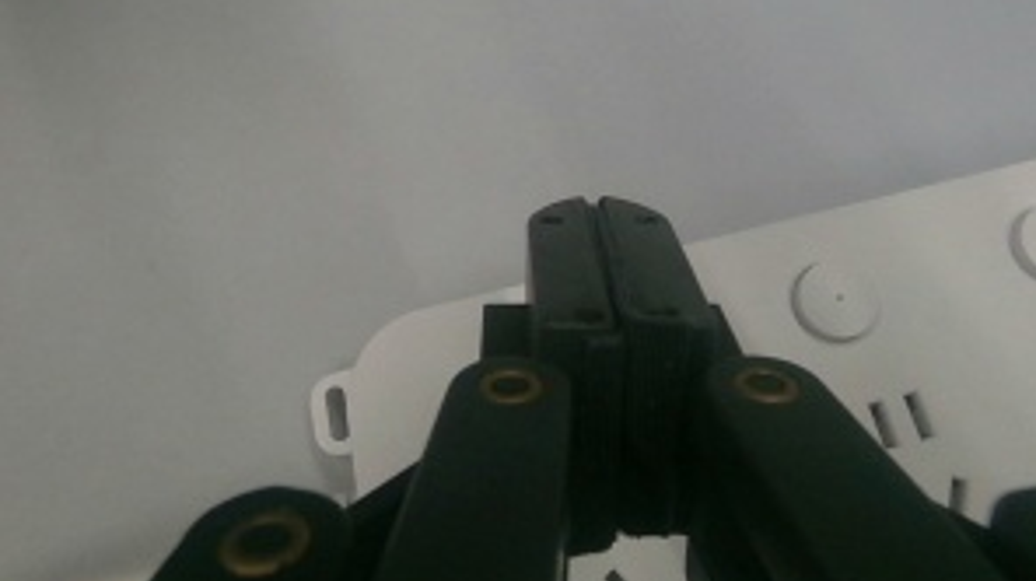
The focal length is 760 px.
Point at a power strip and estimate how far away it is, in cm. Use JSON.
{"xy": [1009, 306], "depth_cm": 13.6}
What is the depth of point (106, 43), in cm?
19.7
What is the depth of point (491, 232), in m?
0.177
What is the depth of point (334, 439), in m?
0.160
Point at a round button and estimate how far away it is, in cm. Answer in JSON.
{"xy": [838, 309], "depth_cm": 13.5}
